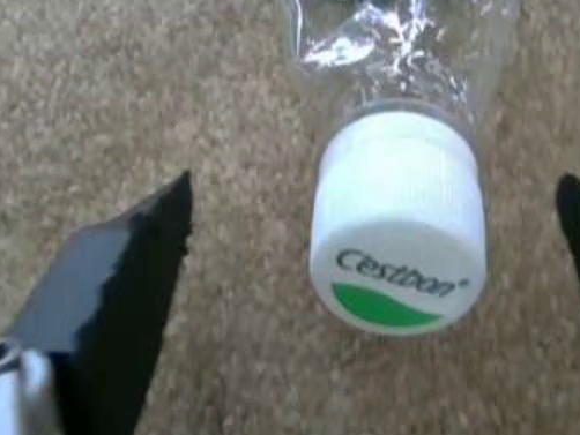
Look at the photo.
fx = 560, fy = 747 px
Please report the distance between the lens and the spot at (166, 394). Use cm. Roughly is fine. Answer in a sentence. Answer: The estimated depth of the spot at (166, 394) from the camera is 15 cm.
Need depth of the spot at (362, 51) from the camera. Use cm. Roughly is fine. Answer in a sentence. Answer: Judging by eye, the spot at (362, 51) is 12 cm from the camera.
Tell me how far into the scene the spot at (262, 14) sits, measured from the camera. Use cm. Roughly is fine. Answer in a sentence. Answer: From where the picture was taken, the spot at (262, 14) is about 21 cm away.
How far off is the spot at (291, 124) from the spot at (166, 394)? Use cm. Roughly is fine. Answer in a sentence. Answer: Measured in 3D, the distance from the spot at (166, 394) to the spot at (291, 124) is 8 cm.
